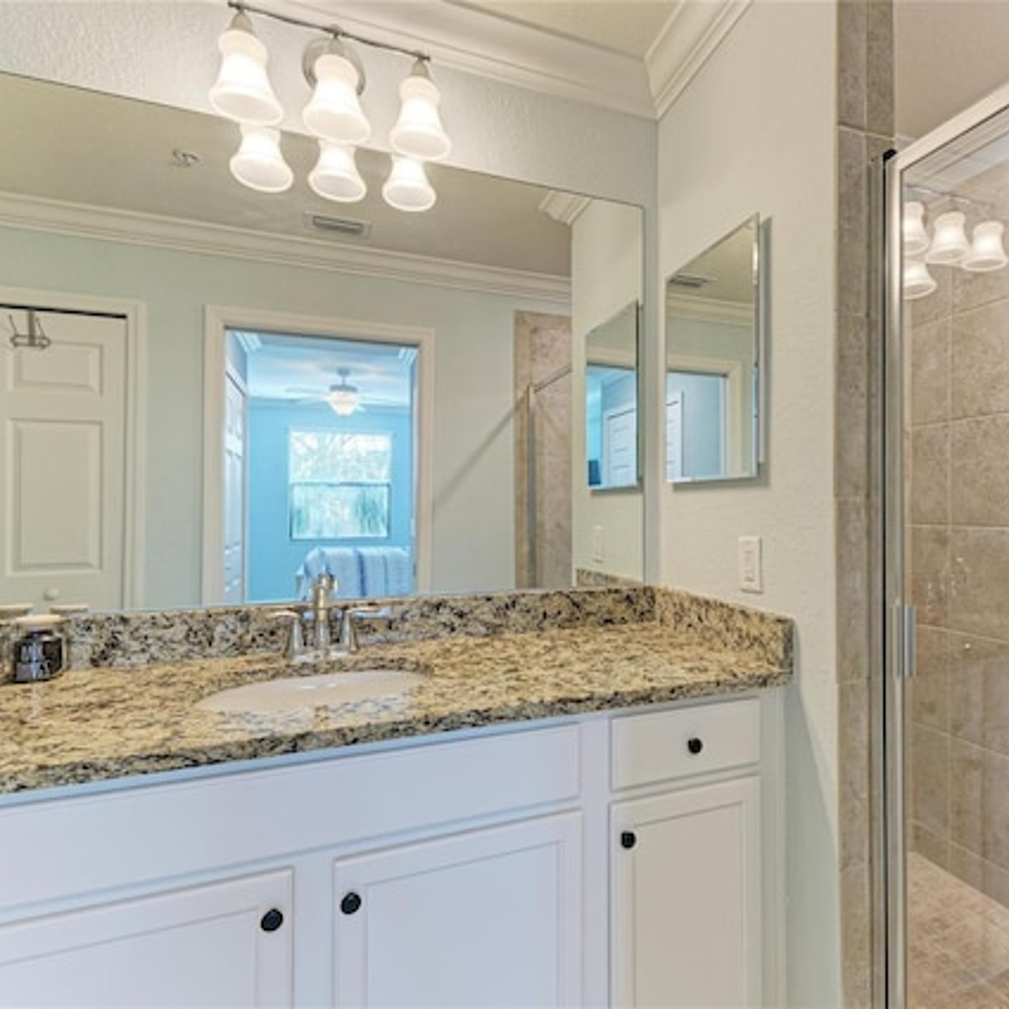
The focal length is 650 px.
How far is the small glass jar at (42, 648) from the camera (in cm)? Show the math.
Edges: (37, 614), (37, 682)
True span ≈ 12.7 cm
Span in the image = 682 - 614 = 68 px
Depth = focal length * true span / span in the image = 650 * 12.7 / 68 = 121.4 cm
